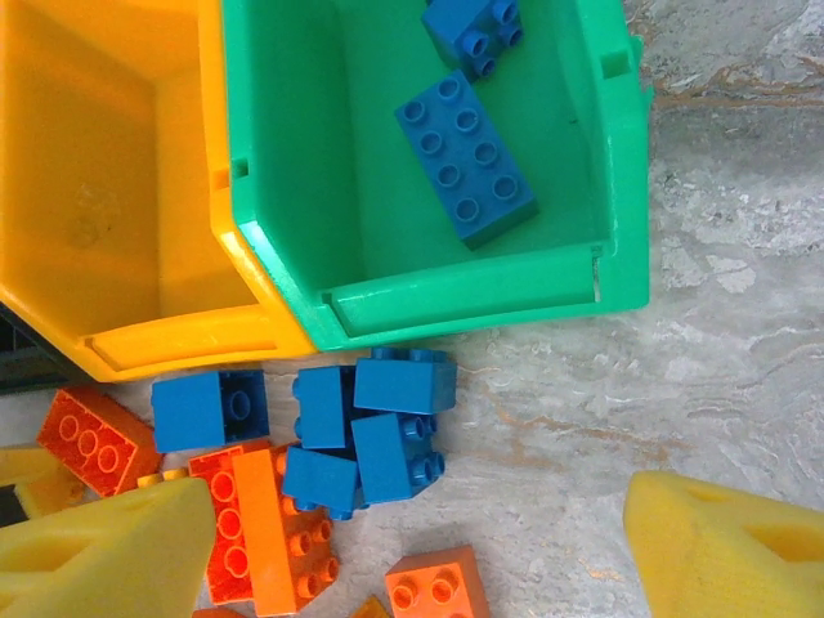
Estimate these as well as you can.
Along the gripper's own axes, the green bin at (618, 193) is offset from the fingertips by 54 millimeters to the right, 43 millimeters up and 65 millimeters forward.
